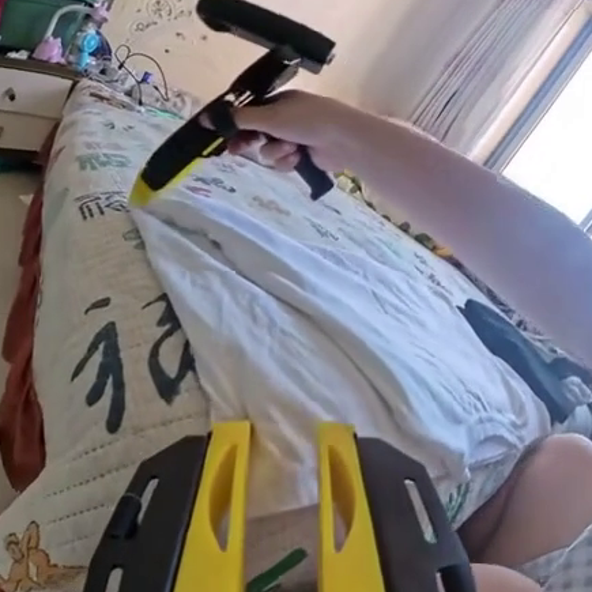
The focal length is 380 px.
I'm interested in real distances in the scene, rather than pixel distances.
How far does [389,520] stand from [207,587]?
0.043 m

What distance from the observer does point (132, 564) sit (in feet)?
0.197

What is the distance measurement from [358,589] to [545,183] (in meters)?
2.740

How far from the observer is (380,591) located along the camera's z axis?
57 millimetres

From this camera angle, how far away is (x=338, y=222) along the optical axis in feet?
2.798

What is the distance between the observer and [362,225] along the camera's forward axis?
103.8cm

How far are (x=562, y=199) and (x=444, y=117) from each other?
0.919 metres

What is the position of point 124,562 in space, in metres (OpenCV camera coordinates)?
(-0.036, 0.053, 0.060)

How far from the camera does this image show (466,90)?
232.9 centimetres

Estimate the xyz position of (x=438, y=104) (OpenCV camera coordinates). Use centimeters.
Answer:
(95.4, -136.8, 245.9)

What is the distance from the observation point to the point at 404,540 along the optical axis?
6.9 centimetres

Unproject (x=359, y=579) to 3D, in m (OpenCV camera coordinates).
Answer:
(0.013, 0.054, 0.060)

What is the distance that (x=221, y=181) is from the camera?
653 millimetres

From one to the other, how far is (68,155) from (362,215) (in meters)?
0.851

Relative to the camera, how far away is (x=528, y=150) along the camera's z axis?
7.448ft

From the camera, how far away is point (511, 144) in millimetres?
2339
